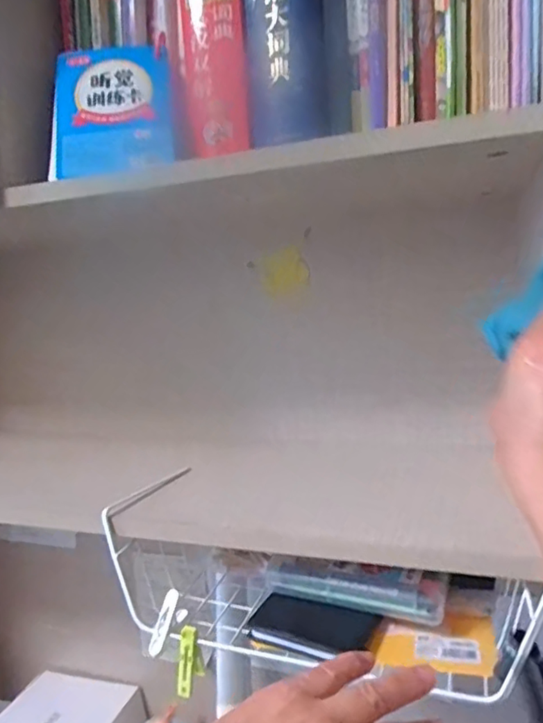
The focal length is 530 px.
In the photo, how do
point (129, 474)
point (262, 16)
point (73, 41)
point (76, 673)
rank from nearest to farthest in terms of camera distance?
point (262, 16) → point (73, 41) → point (129, 474) → point (76, 673)

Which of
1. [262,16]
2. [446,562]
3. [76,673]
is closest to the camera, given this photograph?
[446,562]

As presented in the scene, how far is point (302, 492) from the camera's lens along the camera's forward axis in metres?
0.69

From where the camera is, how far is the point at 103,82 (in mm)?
477

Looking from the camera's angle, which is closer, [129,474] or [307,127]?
[307,127]

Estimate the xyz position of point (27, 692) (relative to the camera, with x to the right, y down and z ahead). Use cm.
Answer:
(-38.5, 52.2, 84.4)

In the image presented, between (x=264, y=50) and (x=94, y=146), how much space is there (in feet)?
0.55

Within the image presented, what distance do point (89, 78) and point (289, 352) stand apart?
0.38 metres

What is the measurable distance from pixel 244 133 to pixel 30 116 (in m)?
0.20

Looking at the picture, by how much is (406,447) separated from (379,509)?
0.268 ft

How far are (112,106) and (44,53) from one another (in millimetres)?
98

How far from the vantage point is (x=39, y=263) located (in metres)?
0.72

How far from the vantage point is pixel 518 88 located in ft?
1.35

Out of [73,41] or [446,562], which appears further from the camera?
[73,41]

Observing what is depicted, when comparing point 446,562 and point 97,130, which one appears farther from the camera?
point 97,130

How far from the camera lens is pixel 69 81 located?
47.3 centimetres

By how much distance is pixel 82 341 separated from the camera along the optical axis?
782 mm

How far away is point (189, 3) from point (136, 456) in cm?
54.2

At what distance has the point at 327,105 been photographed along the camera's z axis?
1.560 ft

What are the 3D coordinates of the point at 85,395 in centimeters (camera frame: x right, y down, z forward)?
(-27.0, 5.0, 77.7)

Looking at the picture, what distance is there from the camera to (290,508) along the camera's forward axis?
69.3 cm

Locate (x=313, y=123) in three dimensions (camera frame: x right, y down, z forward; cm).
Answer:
(3.8, -21.4, 47.9)

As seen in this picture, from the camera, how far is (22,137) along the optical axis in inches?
18.92
